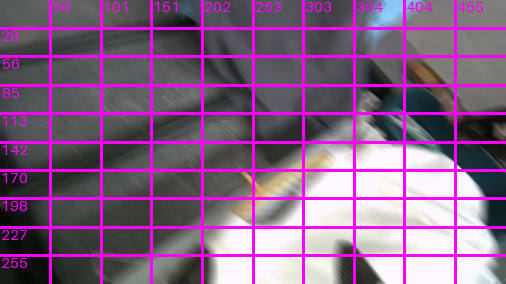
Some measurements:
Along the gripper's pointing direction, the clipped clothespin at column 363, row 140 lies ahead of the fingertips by 15.4 centimeters.
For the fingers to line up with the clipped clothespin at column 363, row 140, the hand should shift 8.9 centimeters right.
